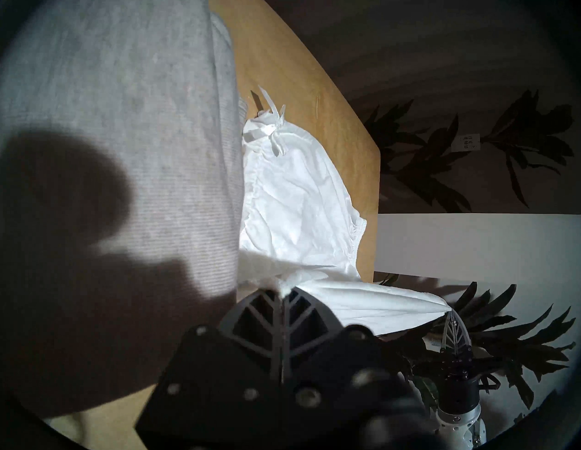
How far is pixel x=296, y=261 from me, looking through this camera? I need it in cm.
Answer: 27 centimeters
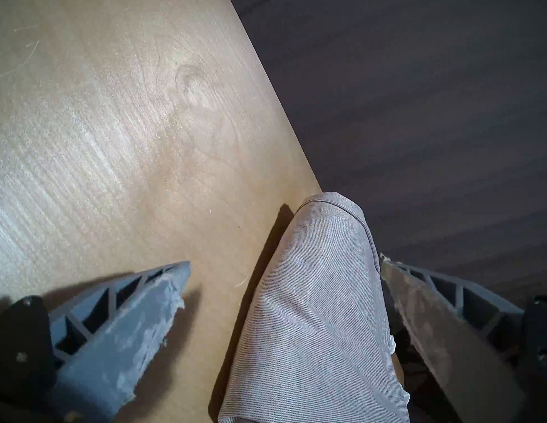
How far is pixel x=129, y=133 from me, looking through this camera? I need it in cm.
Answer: 17 centimeters
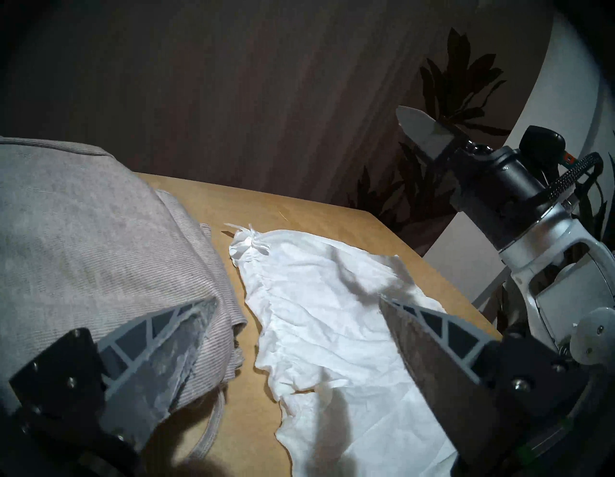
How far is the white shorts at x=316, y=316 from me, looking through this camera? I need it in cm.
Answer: 24 centimeters
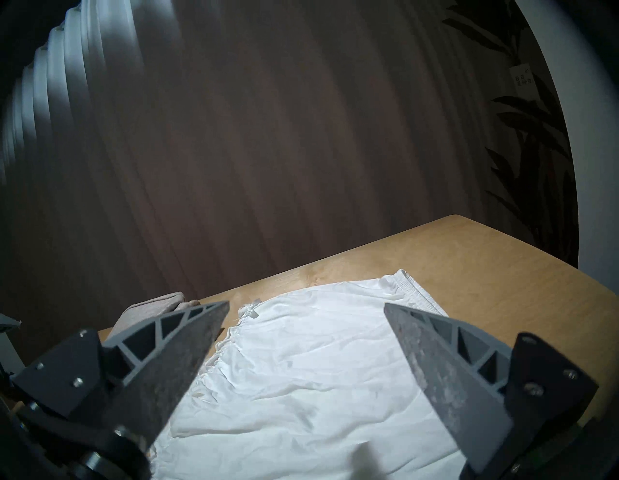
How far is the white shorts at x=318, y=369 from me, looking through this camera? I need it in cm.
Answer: 24 centimeters
